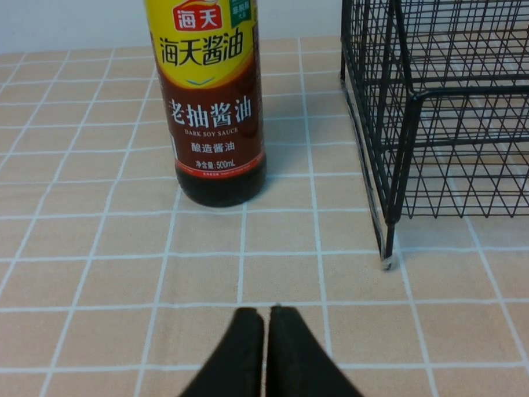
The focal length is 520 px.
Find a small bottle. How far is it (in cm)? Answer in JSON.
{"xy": [202, 29], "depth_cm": 28.0}
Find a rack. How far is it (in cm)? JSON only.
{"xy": [462, 77], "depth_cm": 46.6}
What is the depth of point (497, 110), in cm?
43.4
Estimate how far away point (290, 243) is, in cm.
33.7
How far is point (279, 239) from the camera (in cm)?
34.0
